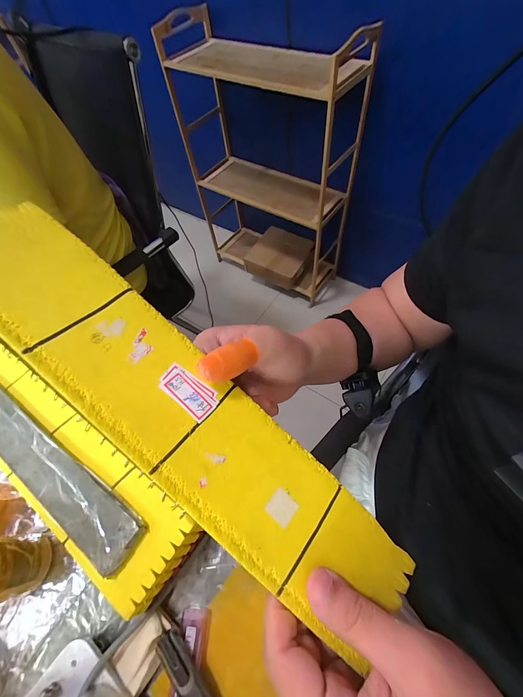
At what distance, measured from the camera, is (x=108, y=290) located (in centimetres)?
19.1

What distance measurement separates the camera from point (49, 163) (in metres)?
0.488

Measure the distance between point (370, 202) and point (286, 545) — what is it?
1368mm

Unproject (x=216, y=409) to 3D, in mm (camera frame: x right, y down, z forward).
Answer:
(-29, 39, 180)

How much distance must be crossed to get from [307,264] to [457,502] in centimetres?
120.4

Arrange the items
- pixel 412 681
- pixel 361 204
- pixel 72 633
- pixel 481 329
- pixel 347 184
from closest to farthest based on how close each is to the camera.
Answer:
pixel 412 681, pixel 481 329, pixel 72 633, pixel 347 184, pixel 361 204

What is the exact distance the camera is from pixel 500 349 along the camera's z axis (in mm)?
198

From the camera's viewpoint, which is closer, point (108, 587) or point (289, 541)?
point (289, 541)

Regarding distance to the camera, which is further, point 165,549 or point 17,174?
point 17,174

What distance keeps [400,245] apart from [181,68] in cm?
113.5

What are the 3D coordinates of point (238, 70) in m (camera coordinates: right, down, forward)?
(-0.065, -0.794, 0.848)

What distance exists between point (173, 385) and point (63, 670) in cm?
25.6

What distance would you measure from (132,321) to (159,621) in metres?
0.249

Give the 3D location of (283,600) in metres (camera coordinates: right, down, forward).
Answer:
(0.012, 0.136, 0.148)

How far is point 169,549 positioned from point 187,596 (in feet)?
0.215

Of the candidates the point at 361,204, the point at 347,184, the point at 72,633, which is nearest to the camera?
the point at 72,633

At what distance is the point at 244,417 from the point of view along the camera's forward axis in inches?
7.22

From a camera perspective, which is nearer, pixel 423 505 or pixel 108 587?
pixel 108 587

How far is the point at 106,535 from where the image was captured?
0.753 feet

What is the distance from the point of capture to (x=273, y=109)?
916 mm

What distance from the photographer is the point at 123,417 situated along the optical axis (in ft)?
0.528

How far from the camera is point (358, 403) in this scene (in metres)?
0.311

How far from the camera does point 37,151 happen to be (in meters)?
0.463
